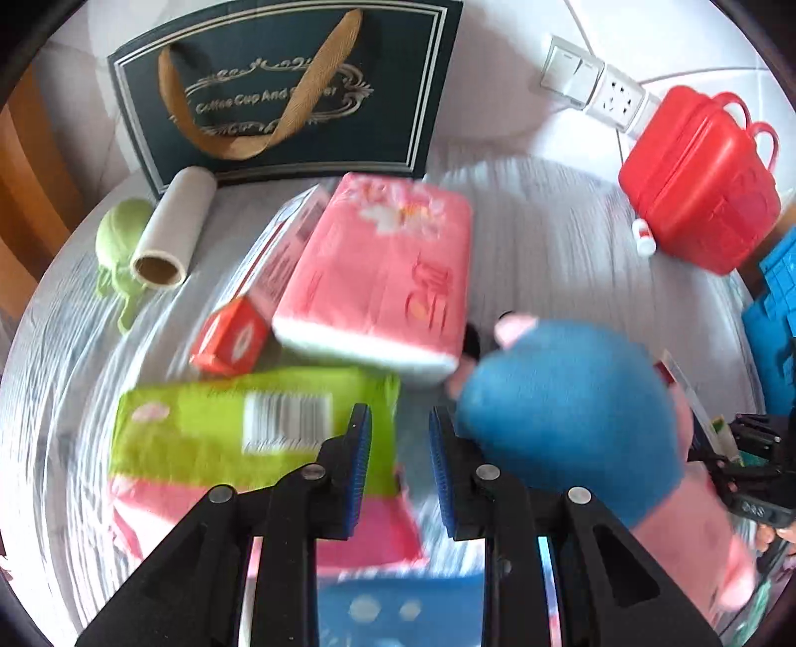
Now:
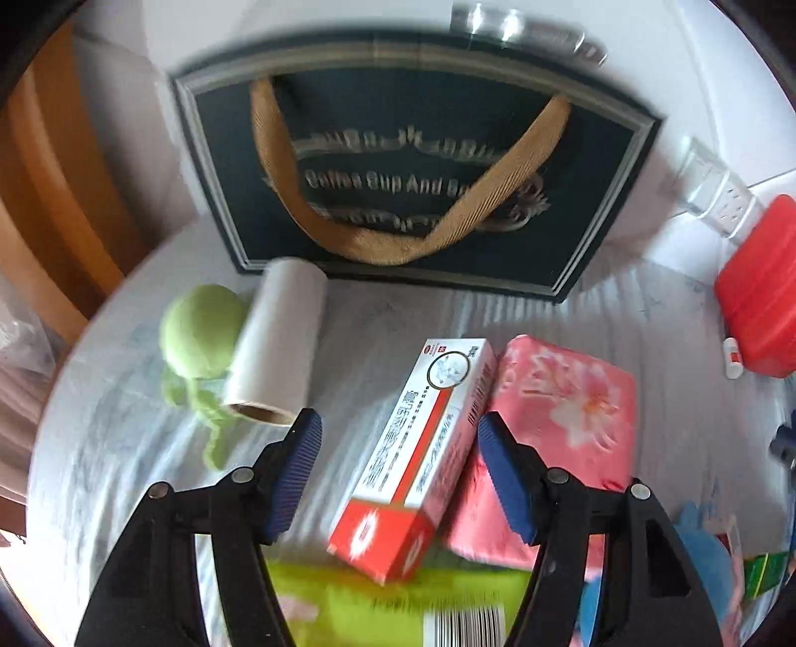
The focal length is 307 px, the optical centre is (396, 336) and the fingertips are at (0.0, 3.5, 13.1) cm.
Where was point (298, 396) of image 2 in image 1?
[184, 250]
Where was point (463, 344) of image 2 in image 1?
[302, 193]
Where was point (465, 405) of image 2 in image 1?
[293, 225]
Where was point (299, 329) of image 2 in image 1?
[189, 208]
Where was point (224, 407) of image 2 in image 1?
[134, 275]
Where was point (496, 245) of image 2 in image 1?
[339, 130]
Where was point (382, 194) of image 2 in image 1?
[245, 108]
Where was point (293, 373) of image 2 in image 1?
[180, 232]
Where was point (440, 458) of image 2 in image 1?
[266, 259]
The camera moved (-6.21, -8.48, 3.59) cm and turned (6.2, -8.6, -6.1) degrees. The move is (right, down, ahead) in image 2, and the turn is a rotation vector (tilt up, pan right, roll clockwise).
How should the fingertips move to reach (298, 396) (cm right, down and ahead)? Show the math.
Same point in image 1: (184, 250)
Lens distortion: too large to triangulate
Depth ≈ 15.2 cm
Right of the camera ≈ -5.1 cm
Down from the camera ≈ 3.1 cm
From the fingertips = (right, down, depth) − fingertips = (-5.1, 3.1, 15.2) − (0.0, 3.5, 13.1) = (-5.1, -0.4, 2.1) cm
Between the fingers? no
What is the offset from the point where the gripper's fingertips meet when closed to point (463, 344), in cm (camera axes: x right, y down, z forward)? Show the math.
Same point in image 1: (302, 193)
Lens distortion: too large to triangulate
Depth ≈ 16.6 cm
Right of the camera = (x − centre x) × depth ÷ focal length = (463 − 396) × 16.6 ÷ 307 = 3.6 cm
Down from the camera = (y − centre y) × depth ÷ focal length = (344 − 336) × 16.6 ÷ 307 = 0.4 cm
From the fingertips = (right, down, depth) − fingertips = (3.6, 0.4, 16.6) − (0.0, 3.5, 13.1) = (3.6, -3.1, 3.5) cm
Between the fingers? no
